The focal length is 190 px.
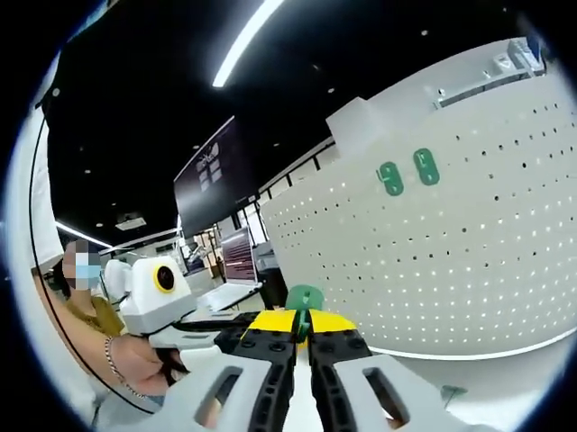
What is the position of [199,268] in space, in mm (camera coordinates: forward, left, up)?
(4312, 2546, -1217)

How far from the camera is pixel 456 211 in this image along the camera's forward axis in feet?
0.547

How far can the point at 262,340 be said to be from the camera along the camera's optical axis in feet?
0.222

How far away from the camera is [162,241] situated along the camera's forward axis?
188.66 inches

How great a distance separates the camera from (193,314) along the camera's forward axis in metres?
0.154

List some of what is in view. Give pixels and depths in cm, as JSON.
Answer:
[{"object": "green hook assembly", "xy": [304, 299], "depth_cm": 12.1}, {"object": "pegboard", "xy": [450, 261], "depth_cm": 18.2}]

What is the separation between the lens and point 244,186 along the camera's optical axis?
0.631 meters

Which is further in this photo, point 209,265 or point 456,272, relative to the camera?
point 209,265

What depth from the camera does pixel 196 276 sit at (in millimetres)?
3870

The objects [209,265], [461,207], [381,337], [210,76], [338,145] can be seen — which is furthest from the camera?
[209,265]

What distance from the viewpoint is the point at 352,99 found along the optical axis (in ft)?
8.139

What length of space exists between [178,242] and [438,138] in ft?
20.025

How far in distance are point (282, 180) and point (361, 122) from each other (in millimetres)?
2688

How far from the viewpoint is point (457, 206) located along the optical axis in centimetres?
16.5

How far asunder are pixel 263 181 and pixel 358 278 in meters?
4.828

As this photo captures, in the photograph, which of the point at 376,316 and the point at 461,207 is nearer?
the point at 461,207

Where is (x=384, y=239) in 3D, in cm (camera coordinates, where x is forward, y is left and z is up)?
(25.3, -12.2, -2.7)

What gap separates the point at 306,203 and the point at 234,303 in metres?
0.492
